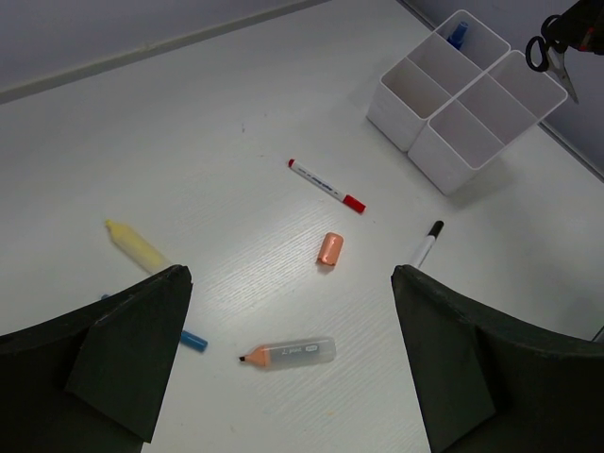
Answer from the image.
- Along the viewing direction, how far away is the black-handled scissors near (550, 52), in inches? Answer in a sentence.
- The black-handled scissors near (550, 52) has a depth from the camera of 16.7 inches.
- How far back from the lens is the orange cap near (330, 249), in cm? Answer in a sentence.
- Looking through the camera, the orange cap near (330, 249) is about 44.9 centimeters away.
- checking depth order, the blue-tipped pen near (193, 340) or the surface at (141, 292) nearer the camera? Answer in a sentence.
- The nearer to the camera, of the blue-tipped pen near (193, 340) and the surface at (141, 292), is the surface at (141, 292).
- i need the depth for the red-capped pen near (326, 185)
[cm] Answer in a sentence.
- In this image, the depth of the red-capped pen near (326, 185) is roughly 50.6 centimeters.
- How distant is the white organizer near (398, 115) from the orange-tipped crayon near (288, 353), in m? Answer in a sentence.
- Going straight from the orange-tipped crayon near (288, 353) to the white organizer near (398, 115) covers 0.356 meters.
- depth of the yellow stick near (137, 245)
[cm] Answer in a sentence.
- The yellow stick near (137, 245) appears at a camera distance of 41.4 centimeters.
